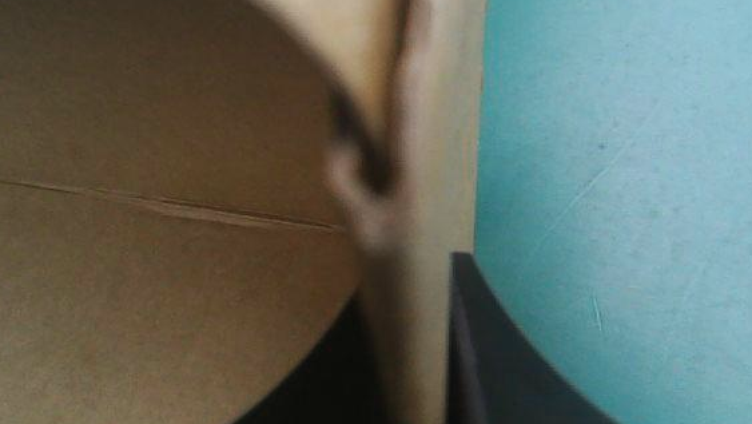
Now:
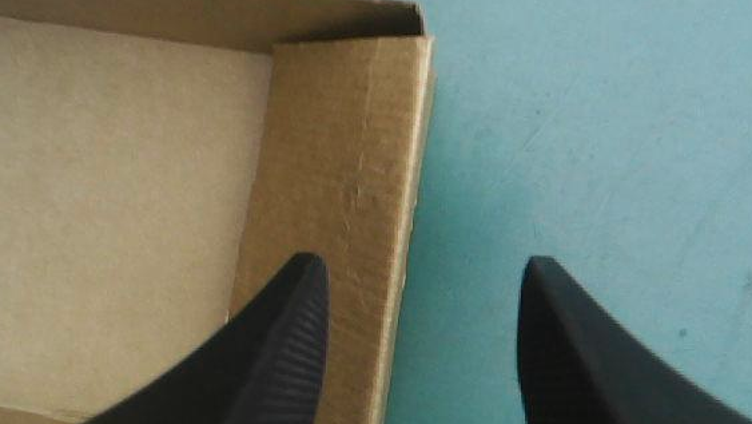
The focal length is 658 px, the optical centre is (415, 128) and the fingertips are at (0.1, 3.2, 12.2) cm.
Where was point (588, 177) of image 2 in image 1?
[672, 238]
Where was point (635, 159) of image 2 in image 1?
[742, 216]
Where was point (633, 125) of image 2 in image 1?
[739, 167]
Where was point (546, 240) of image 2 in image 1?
[611, 324]
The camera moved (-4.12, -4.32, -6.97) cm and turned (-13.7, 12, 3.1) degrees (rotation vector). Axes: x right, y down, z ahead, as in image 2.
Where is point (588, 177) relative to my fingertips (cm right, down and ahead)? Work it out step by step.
Same point in image 1: (672, 238)
Lens distortion: small
With the camera's turn undone = (672, 238) rotated by (13.7, -12, -3.1) degrees = (522, 68)
Shift in y = 68 − 177 = -109 px
Pixels from centre = 68 − 128 = -60 px
Depth = (focal length × move down − pixels from centre × move ahead) / shift = (658 × (-4.32) − (-60) × (-6.97)) / (-109) = (-2842.56 − 418.2) / (-109) = -3260.76 / (-109) = 29.9 cm
Right of the camera = (x − centre x) × depth / focal length = (588 − 415) × 29.9 / 658 = 7.9 cm
Down from the camera = (y − centre y) × depth / focal length = (177 − 128) × 29.9 / 658 = 2.2 cm
From the fingertips = (right, down, depth) − fingertips = (7.9, 2.2, 29.9) − (0.1, 3.2, 12.2) = (7.8, -1.0, 17.7) cm
If I closed now, would that point be between the fingertips? no
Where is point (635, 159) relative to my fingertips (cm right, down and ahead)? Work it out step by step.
Same point in image 1: (742, 216)
Lens distortion: small
With the camera's turn undone = (742, 216) rotated by (13.7, -12, -3.1) degrees = (584, 44)
Shift in y = 44 − 159 = -115 px
Pixels from centre = 44 − 128 = -84 px
Depth = (focal length × move down − pixels from centre × move ahead) / shift = (658 × (-4.32) − (-84) × (-6.97)) / (-115) = (-2842.56 − 585.48) / (-115) = -3428.04 / (-115) = 29.8 cm
Right of the camera = (x − centre x) × depth / focal length = (635 − 415) × 29.8 / 658 = 10.0 cm
Down from the camera = (y − centre y) × depth / focal length = (159 − 128) × 29.8 / 658 = 1.4 cm
From the fingertips = (right, down, depth) − fingertips = (10.0, 1.4, 29.8) − (0.1, 3.2, 12.2) = (9.9, -1.8, 17.6) cm
If I closed now, would that point be between the fingertips? no
